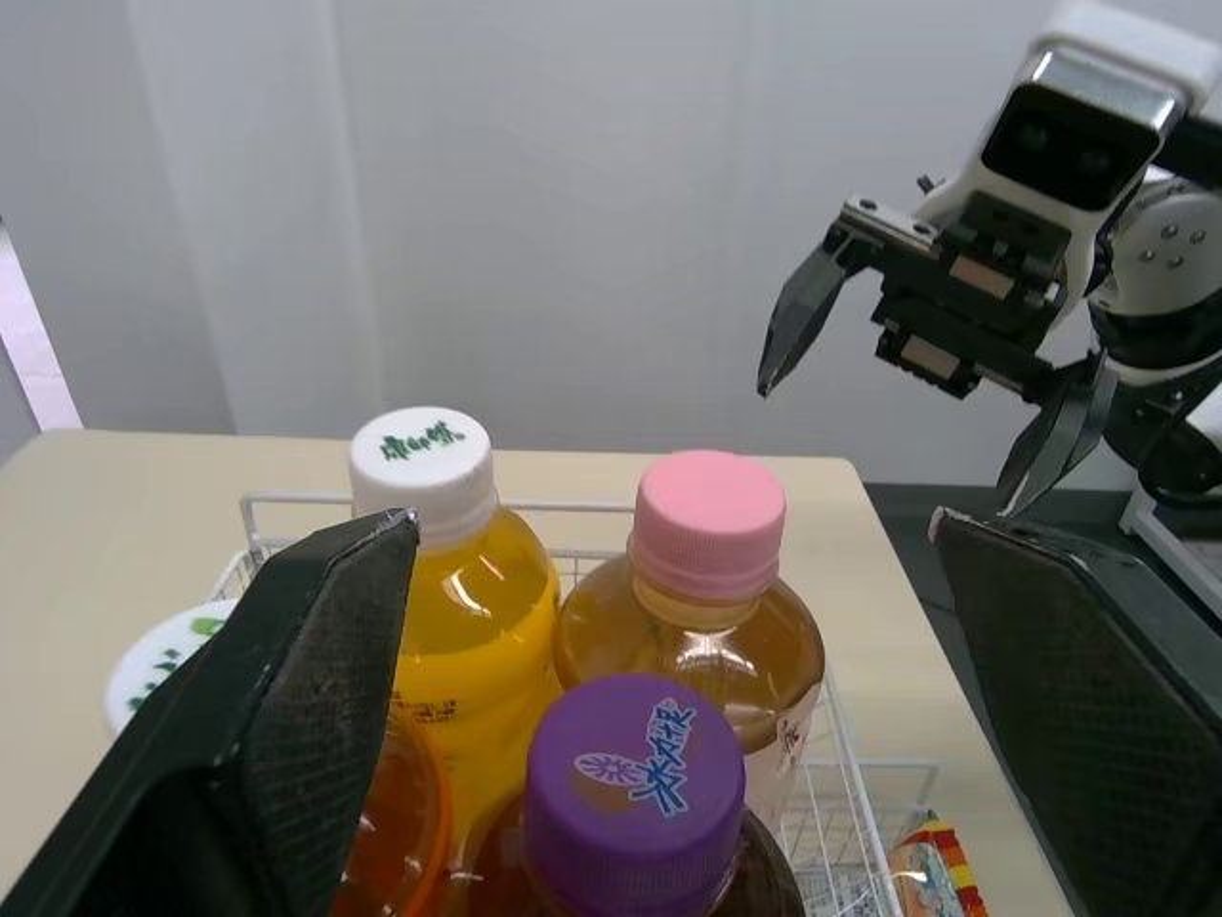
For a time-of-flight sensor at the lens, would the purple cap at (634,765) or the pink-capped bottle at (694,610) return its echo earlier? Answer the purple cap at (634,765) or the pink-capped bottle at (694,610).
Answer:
The purple cap.
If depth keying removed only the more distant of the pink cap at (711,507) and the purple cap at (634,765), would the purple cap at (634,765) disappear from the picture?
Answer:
No.
